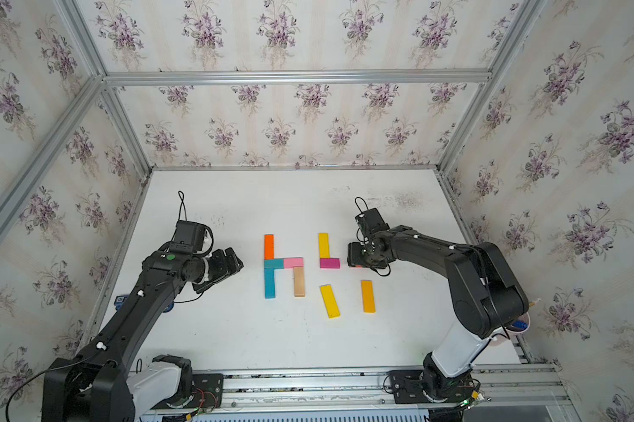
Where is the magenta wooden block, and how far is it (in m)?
(324, 263), 0.966 m
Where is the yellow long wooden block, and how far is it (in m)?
(332, 311), 0.875 m
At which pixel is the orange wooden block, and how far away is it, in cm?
(269, 239), 101.3 cm
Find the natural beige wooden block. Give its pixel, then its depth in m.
(299, 273), 0.939 m
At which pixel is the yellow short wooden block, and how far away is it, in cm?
(324, 240), 101.1 cm
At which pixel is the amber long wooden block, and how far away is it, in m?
(369, 300), 0.891 m
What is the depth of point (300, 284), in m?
0.919
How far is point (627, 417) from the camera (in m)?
0.623
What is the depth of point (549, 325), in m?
0.805
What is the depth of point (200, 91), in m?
1.028
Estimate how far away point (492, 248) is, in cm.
51.6
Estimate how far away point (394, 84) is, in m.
1.026
